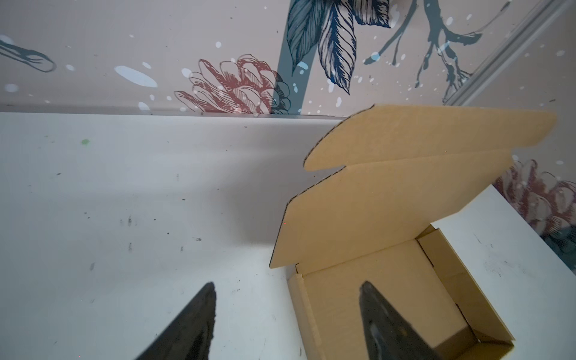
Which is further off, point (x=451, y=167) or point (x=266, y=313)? point (x=266, y=313)
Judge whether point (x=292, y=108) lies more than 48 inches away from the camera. no
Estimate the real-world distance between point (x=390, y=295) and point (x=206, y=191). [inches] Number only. 13.3
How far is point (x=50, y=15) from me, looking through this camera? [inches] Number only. 11.7
